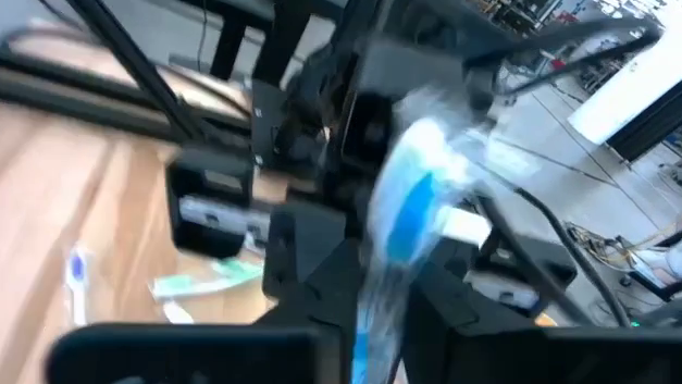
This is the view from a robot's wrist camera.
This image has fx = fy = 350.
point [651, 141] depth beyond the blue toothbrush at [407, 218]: 4.82 m.
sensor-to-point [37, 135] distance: 0.37 m.
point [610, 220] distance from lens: 3.56 m.
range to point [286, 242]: 0.15 m.
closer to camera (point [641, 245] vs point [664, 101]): Point [641, 245].
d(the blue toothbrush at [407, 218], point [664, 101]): 6.44 m.
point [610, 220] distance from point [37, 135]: 4.43 m.
